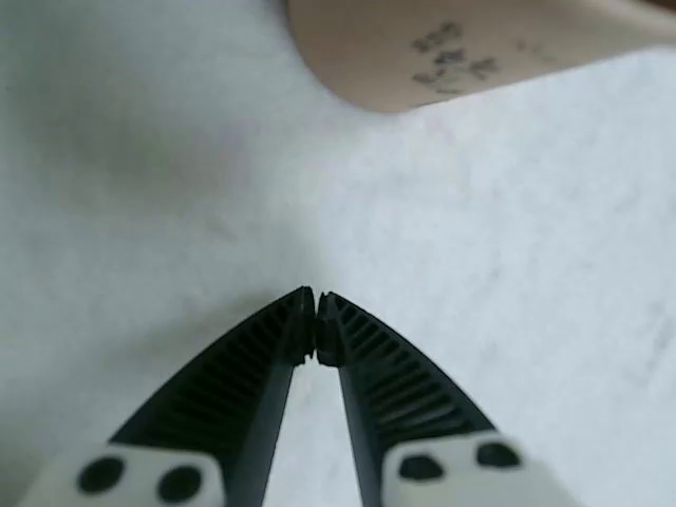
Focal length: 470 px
Comparing pixel (598, 74) and pixel (485, 463), the smaller distance from the camera belongs to pixel (485, 463).
From the viewpoint of this photo, pixel (98, 208) is 141 mm away.
The estimated depth of pixel (79, 281) from the camera is 140 mm.
Along the camera's viewing axis, pixel (615, 147) is 189 mm out.
In this image, the depth of pixel (55, 216) is roughly 138 mm.
The z-distance from the camera to pixel (470, 242) is 173 mm.
